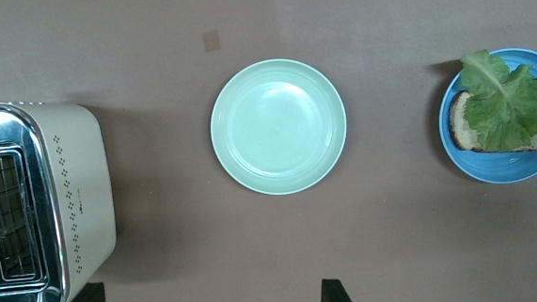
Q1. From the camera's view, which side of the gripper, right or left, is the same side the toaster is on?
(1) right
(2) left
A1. 2

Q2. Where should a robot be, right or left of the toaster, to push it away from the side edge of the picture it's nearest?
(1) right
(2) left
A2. 2

